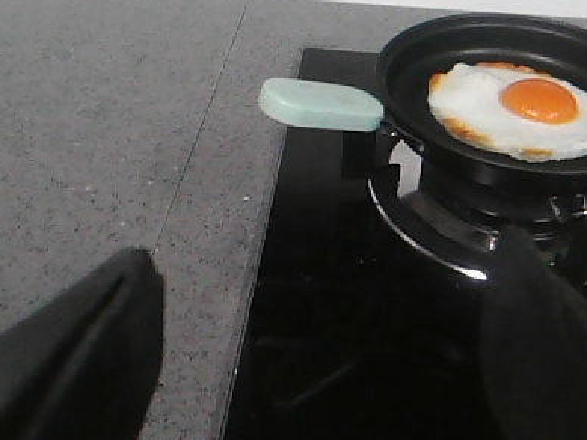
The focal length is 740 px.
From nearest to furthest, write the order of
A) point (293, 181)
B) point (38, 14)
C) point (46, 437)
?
point (46, 437) → point (293, 181) → point (38, 14)

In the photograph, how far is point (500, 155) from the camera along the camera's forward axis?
0.352 metres

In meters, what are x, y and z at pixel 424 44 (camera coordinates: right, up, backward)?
(0.081, 0.109, -0.447)

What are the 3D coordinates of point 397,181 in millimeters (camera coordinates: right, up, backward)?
(63, 23, -447)

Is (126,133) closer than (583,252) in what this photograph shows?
No

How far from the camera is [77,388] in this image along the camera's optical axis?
0.090m

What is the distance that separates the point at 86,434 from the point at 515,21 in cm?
42.7

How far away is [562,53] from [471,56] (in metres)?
0.056

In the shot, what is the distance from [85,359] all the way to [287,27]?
1.877ft

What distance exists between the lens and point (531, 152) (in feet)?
1.239

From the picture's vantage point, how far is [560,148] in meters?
0.380

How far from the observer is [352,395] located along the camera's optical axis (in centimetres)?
35.5

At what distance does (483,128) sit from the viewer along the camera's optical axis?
1.279ft

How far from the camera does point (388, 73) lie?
408mm

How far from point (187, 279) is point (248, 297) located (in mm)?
36

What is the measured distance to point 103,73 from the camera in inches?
22.61

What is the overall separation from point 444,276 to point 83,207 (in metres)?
0.218

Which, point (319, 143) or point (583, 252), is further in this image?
point (319, 143)

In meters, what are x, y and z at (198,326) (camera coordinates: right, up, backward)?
(-0.048, -0.053, -0.390)

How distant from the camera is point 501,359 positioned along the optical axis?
0.117m

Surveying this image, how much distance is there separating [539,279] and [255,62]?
504mm

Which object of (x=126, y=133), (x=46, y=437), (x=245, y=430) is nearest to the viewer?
(x=46, y=437)

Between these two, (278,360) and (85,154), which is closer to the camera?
(278,360)
